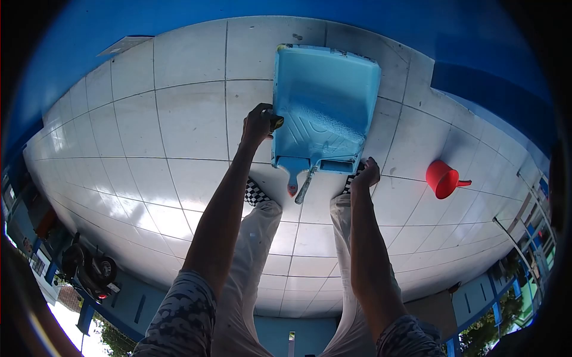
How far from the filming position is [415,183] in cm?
68.3

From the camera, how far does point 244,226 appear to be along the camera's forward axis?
0.60m

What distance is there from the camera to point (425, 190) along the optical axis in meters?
0.69

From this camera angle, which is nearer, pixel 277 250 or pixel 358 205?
pixel 358 205

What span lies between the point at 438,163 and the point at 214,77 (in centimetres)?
98.2

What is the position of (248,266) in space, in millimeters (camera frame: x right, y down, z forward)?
(-101, 229, 483)

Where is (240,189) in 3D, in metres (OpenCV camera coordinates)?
(-0.084, 0.007, 0.351)

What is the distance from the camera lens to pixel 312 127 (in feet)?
1.78

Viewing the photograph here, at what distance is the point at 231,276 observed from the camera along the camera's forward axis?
16.83 inches

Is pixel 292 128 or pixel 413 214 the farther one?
pixel 413 214

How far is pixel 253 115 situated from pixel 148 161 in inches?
24.42

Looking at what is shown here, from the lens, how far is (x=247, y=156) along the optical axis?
0.38 m

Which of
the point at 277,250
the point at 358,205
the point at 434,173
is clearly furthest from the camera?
the point at 277,250

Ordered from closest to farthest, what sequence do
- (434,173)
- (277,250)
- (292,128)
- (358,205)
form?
(358,205)
(292,128)
(434,173)
(277,250)

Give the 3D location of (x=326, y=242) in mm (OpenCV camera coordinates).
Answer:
(229, 300, 920)

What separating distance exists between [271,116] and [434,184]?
0.80m

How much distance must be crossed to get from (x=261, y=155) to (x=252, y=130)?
0.28 metres

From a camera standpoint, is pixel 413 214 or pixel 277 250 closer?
pixel 413 214

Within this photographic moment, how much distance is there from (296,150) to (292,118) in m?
0.11

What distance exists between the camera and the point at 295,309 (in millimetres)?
1862

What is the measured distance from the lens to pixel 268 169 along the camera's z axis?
28.38 inches

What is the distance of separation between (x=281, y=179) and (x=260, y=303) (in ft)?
5.39

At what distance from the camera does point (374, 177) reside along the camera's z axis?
48.8 cm
